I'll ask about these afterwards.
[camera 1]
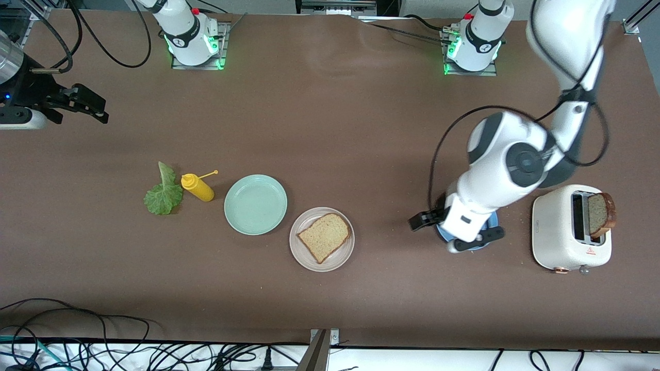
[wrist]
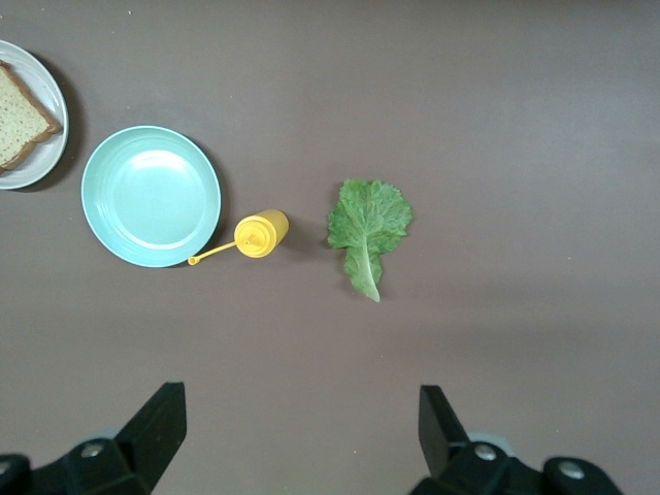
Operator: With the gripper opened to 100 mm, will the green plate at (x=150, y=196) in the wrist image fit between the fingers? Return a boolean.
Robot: False
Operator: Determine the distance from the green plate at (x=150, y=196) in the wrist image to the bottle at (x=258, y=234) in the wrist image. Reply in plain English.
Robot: Roughly 240 mm.
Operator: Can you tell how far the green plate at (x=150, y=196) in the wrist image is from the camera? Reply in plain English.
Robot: Its depth is about 578 mm.
